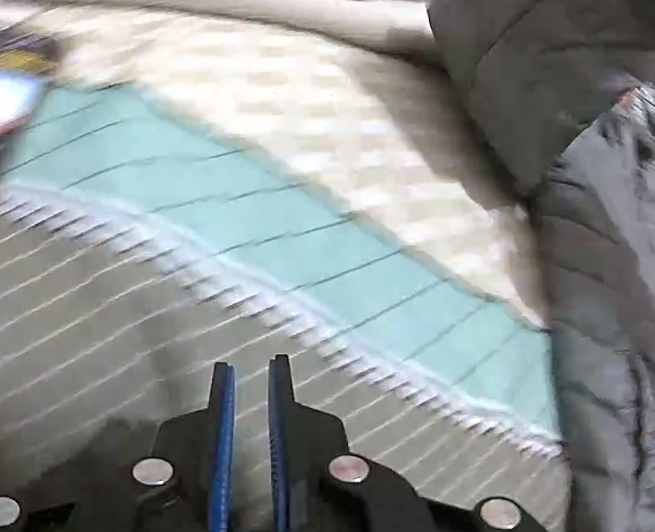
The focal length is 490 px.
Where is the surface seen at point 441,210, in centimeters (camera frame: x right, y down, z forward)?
(7.3, -3.4, 30.5)

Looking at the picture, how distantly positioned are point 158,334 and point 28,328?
2.00 inches

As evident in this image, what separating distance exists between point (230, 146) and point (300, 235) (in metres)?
0.058

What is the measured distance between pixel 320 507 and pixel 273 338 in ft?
0.421

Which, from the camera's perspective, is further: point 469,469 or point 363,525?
point 469,469

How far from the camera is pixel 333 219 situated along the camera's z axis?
9.79 inches

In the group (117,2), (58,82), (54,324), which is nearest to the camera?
(54,324)

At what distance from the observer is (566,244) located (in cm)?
34.8

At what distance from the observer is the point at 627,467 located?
274 millimetres

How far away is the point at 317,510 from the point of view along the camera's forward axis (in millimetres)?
72

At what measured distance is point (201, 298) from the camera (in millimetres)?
189

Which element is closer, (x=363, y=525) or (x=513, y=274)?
(x=363, y=525)

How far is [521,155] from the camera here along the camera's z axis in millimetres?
352

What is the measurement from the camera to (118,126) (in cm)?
21.0

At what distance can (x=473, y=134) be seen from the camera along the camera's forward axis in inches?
15.53

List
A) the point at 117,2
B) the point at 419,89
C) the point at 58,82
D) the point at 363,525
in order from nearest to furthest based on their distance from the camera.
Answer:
the point at 363,525 → the point at 58,82 → the point at 117,2 → the point at 419,89

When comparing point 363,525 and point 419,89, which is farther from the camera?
point 419,89

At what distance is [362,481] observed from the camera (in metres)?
0.075

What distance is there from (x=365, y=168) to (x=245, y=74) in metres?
0.092

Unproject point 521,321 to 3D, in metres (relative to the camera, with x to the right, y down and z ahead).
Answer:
(0.125, 0.036, 0.295)

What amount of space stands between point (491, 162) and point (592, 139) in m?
0.195

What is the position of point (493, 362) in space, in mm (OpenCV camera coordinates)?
(95, 54, 262)

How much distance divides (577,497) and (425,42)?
1.307 feet
